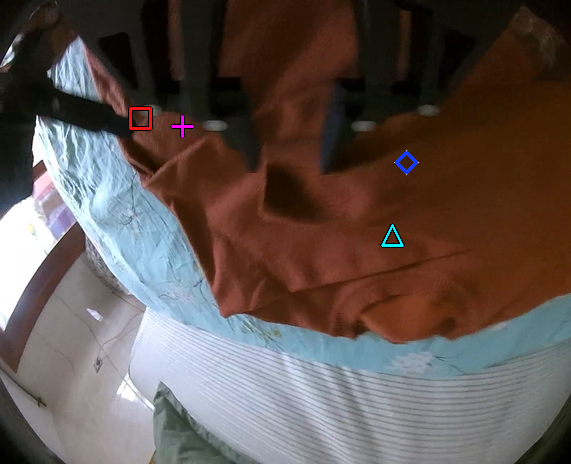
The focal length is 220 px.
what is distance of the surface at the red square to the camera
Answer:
14.0 cm
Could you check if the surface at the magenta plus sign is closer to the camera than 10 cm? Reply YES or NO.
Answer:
NO
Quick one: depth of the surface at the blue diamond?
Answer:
11.5 cm
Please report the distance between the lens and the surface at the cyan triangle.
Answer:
15.0 cm
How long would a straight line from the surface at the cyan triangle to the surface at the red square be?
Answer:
22.7 cm
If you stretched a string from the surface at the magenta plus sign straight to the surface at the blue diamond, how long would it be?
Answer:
15.8 cm
